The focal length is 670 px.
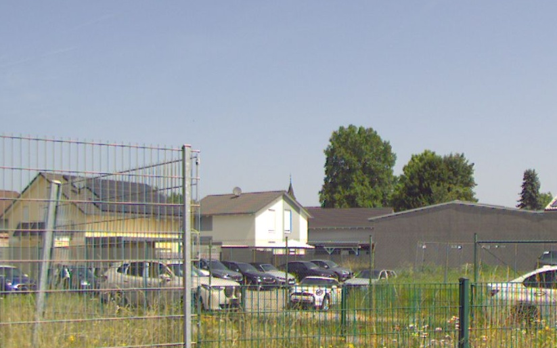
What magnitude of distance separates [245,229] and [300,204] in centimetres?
792

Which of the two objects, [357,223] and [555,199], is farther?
[357,223]

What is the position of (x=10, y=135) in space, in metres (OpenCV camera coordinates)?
(-1.78, -0.24, 4.64)

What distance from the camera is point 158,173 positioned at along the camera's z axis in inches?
201

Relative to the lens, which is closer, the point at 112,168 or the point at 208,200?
the point at 112,168

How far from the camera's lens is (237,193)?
6686 centimetres

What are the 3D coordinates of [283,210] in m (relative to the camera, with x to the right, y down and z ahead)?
(0.52, 3.48, 65.94)

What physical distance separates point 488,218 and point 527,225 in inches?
111

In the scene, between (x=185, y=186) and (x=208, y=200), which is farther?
(x=208, y=200)

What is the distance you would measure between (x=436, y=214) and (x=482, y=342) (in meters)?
43.6

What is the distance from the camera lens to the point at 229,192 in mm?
67616

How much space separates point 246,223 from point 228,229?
2168 mm

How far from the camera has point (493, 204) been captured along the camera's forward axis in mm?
46591

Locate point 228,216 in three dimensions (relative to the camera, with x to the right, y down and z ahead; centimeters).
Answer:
(-467, 393, 6367)

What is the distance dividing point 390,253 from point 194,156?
154ft

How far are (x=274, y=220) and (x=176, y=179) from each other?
196 ft

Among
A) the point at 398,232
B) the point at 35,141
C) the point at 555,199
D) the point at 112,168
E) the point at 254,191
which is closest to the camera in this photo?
the point at 35,141

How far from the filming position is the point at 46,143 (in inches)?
187

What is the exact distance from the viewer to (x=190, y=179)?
5.08m

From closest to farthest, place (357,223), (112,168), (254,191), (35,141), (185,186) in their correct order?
(35,141) → (185,186) → (112,168) → (254,191) → (357,223)

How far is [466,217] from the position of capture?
47.6 metres

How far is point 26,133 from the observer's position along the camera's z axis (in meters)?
4.66

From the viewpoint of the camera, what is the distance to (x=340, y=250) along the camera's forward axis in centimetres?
5831
